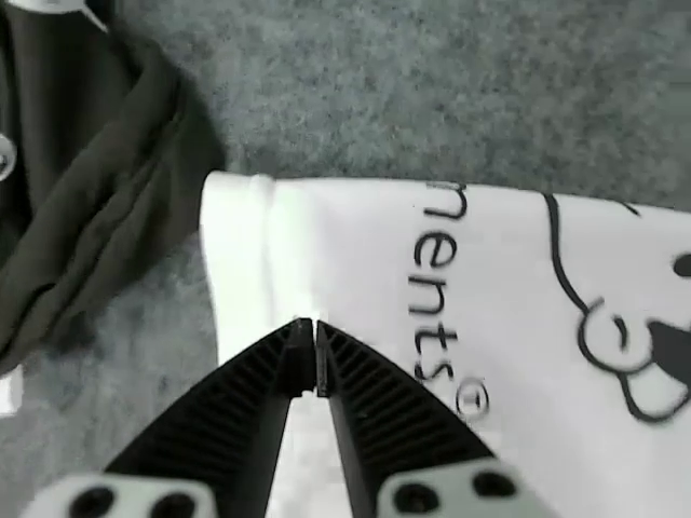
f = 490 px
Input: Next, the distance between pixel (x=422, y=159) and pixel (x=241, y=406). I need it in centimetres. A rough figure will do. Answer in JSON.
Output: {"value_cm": 9}
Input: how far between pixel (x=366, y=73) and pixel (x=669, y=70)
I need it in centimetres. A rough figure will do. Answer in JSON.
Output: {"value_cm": 9}
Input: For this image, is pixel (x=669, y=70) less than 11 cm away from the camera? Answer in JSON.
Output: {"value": false}
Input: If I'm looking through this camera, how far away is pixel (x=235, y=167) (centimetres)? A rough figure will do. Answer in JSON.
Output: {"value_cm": 15}
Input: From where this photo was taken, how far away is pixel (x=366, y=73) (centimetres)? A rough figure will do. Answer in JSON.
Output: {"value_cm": 14}
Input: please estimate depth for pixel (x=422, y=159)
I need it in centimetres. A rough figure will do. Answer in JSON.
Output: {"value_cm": 15}
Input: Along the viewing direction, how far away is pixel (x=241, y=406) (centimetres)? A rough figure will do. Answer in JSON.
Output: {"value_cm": 10}
